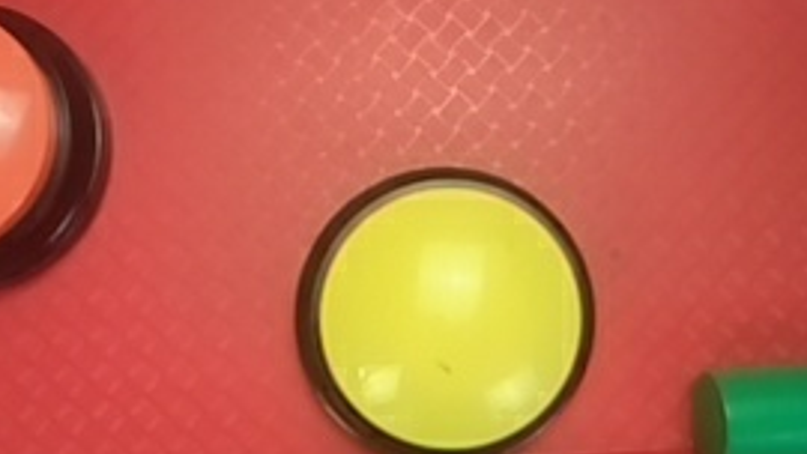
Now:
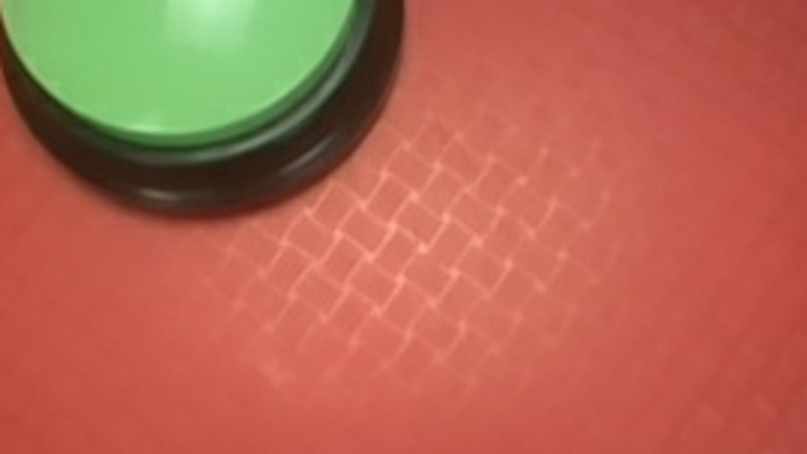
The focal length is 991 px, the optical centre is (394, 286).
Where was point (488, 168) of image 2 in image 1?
out of view
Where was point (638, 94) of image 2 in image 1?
out of view
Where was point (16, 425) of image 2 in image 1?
[210, 54]
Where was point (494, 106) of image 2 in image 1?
out of view
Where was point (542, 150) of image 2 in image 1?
out of view
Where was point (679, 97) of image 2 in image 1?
out of view
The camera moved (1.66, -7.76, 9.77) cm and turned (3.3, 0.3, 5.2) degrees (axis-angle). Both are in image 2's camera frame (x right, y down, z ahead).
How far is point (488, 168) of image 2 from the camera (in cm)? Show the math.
Same point in image 1: out of view, so can't triangulate
Depth by eye ≈ 21.5 cm
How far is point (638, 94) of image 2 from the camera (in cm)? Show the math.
Same point in image 1: out of view, so can't triangulate
Depth by eye ≈ 21.7 cm
